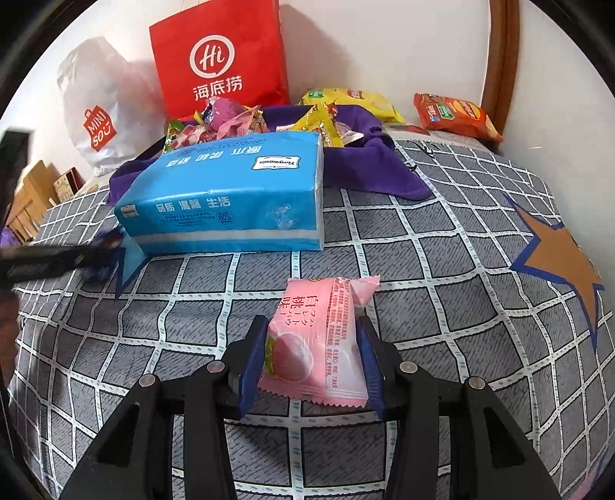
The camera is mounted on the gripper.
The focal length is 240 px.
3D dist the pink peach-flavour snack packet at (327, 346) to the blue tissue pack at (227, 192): 0.09 metres
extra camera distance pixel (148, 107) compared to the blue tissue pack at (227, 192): 0.18 metres
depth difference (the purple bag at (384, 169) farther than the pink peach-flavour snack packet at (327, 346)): 0.09 metres
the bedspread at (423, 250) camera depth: 0.15 metres
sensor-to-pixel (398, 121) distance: 0.34 metres
